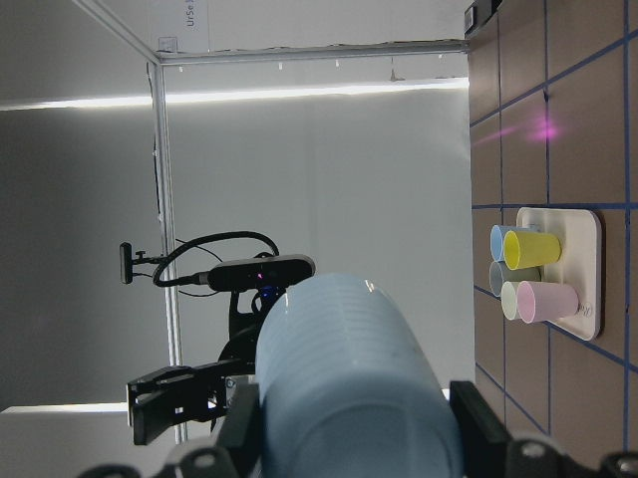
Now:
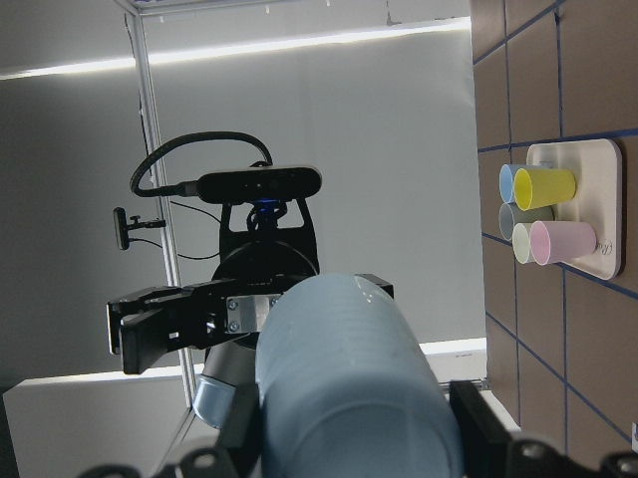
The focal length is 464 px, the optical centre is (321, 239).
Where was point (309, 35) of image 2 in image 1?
[317, 86]
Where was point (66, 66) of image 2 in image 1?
[83, 100]
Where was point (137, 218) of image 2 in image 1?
[142, 253]
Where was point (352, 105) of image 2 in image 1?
[354, 153]
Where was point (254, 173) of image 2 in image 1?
moved
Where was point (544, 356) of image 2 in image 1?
[530, 410]
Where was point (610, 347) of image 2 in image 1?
[590, 405]
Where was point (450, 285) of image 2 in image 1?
[442, 333]
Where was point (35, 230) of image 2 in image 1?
[36, 256]
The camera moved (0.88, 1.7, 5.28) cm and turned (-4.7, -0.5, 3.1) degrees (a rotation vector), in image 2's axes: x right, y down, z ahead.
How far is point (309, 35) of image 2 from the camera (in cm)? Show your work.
Same point in image 1: (317, 86)
Lens distortion: small
Corrected for the turn = (317, 86) rotated by (4.7, 0.5, -3.1) degrees = (311, 43)
Disparity in y = 43 − 35 = 8 px, too small to triangulate
Estimated depth ≈ 235.4 cm
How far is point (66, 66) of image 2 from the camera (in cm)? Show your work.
Same point in image 1: (83, 100)
Lens distortion: small
Corrected for the turn = (83, 100) rotated by (4.7, 0.5, -3.1) degrees = (73, 72)
Disparity in x = 73 − 66 = 7 px, too small to triangulate
Estimated depth ≈ 239.6 cm
